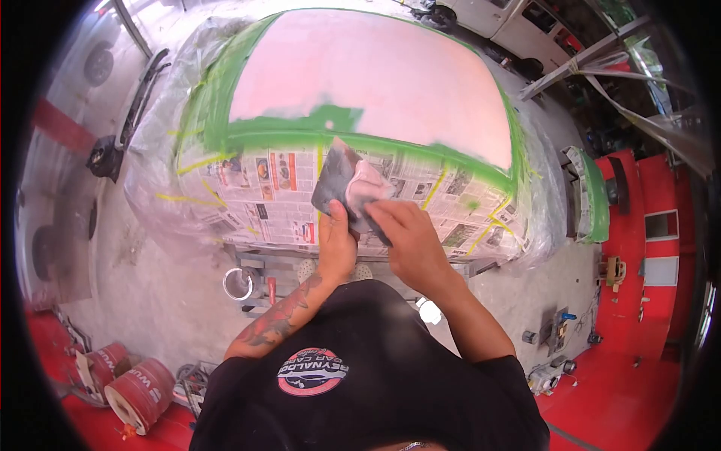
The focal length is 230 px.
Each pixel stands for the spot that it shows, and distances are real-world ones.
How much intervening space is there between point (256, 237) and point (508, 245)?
1.482m

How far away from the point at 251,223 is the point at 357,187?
35.97 inches

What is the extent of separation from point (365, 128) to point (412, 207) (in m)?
0.599

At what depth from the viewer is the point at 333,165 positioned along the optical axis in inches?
11.49

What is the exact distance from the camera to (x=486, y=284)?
236.1 cm

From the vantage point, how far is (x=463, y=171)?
0.876 metres

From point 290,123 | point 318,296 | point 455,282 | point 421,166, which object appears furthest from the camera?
point 421,166

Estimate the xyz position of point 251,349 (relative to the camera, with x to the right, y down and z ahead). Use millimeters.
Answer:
(-169, 174, 276)

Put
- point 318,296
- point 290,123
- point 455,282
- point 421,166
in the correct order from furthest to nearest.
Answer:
point 421,166
point 290,123
point 318,296
point 455,282

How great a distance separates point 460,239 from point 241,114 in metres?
1.261

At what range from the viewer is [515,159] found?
1059mm

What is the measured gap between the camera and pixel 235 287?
1.175 meters

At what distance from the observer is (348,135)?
2.526 ft

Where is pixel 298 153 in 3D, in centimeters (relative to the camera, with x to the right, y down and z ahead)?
(-24.2, -27.1, 76.5)

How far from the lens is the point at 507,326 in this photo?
7.173 ft

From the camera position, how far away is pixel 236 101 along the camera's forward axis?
2.359ft

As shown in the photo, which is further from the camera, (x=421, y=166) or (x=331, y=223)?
(x=421, y=166)

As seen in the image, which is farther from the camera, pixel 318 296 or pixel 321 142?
pixel 321 142

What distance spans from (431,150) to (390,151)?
17.5 cm

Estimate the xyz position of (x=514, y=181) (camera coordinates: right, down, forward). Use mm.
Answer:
(778, -256, 1026)

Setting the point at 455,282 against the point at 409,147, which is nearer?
the point at 455,282

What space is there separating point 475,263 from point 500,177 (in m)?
0.889

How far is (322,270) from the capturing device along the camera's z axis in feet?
1.038
